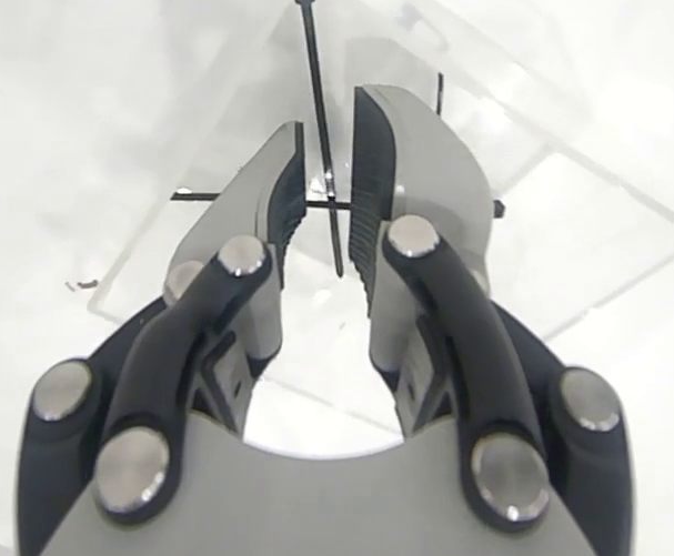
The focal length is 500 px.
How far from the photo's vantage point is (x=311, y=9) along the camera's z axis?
4.00 inches

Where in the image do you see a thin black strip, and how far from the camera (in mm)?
[193,196], 146 mm

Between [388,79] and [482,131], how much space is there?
30 mm

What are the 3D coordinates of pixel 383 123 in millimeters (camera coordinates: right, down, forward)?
(10, -33, 100)

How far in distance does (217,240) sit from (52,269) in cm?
10.5

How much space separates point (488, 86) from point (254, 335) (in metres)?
0.081

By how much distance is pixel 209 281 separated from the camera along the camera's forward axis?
8.5 centimetres

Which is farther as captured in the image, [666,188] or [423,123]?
[666,188]

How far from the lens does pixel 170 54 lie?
0.111 metres

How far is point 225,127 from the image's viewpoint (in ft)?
0.416

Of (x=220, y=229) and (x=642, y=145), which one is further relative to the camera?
(x=642, y=145)

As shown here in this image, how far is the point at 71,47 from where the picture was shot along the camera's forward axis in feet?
0.358

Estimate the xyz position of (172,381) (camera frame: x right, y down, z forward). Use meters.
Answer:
(-0.023, 0.013, 0.075)

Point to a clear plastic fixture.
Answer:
(572,196)

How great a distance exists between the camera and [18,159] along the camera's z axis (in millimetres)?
136

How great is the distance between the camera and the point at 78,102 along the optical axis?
4.77 inches

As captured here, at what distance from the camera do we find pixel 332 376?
21.3cm

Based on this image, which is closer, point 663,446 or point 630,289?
point 630,289

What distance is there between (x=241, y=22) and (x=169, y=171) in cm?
5.1
